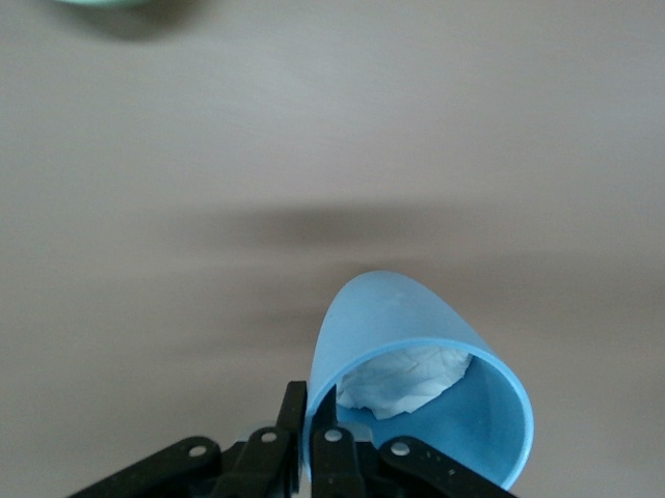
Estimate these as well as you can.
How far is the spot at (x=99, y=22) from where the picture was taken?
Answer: roughly 0.259 meters
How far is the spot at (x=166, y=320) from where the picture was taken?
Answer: roughly 0.315 meters
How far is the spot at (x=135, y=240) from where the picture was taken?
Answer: roughly 0.297 meters
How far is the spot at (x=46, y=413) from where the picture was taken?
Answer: roughly 0.331 meters
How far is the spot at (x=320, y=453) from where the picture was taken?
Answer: roughly 0.109 meters
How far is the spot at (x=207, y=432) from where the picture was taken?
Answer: roughly 0.344 meters
